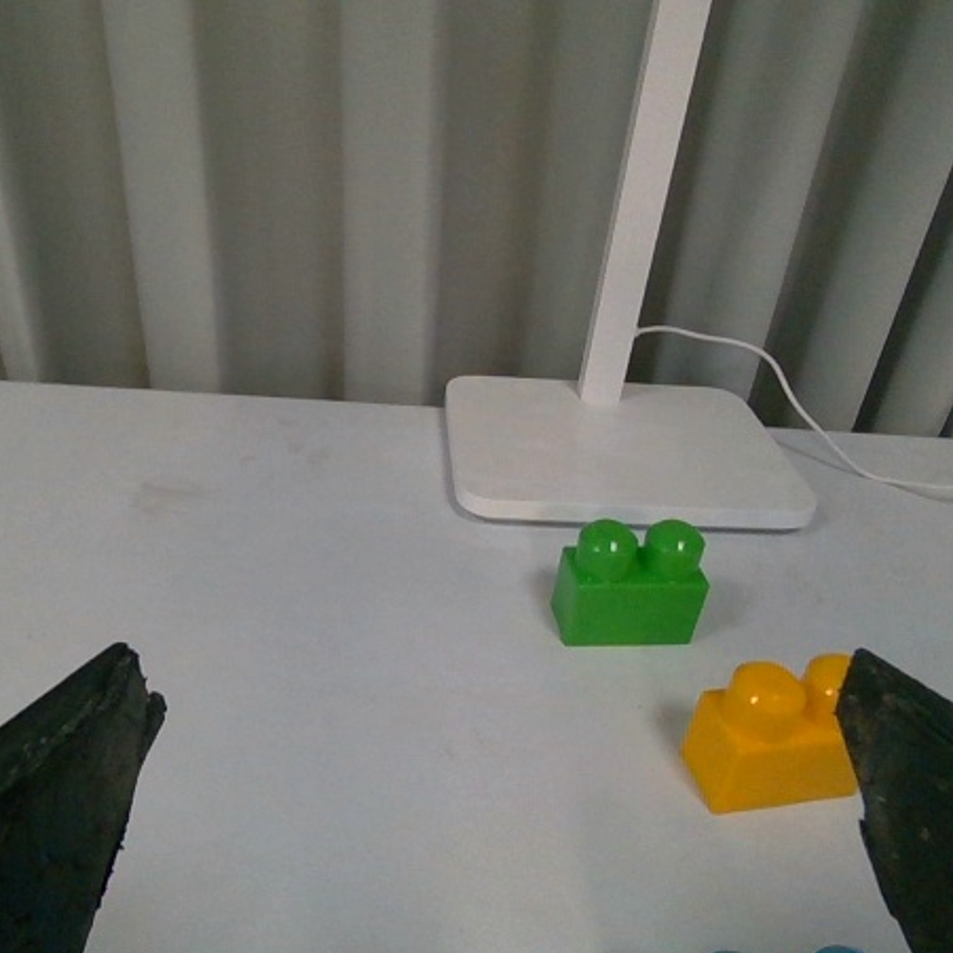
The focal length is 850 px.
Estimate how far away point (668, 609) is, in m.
0.397
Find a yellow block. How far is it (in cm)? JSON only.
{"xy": [768, 740], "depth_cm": 31.1}
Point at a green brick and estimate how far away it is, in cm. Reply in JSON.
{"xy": [634, 590], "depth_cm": 38.8}
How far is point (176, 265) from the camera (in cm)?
60.9
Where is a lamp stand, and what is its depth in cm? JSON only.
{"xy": [630, 449], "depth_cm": 54.0}
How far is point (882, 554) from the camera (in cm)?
49.0
